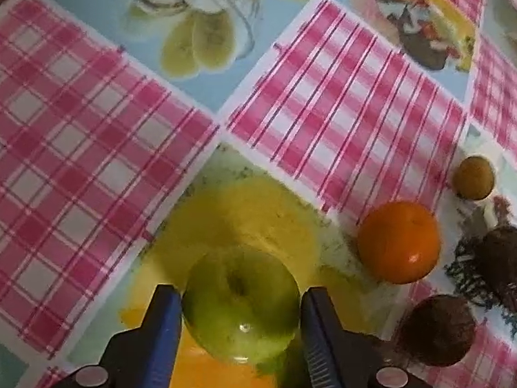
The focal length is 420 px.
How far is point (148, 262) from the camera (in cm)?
16.0
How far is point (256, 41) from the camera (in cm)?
21.5
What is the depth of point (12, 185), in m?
0.15
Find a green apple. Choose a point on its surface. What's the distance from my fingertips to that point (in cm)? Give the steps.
Where the fingertips would meet: at (235, 295), depth ≈ 13.1 cm
Green apple: at (242, 298), depth ≈ 11.5 cm
Forward = object depth - fingertip depth = 11.5 - 13.1 = -1.6 cm
Right of the fingertips ≈ 0.2 cm
Down from the fingertips ≈ -0.3 cm
Distance = √(forward² + right² + down²) = √((-1.6)² + 0.2² + (-0.3)²) = 1.6 cm
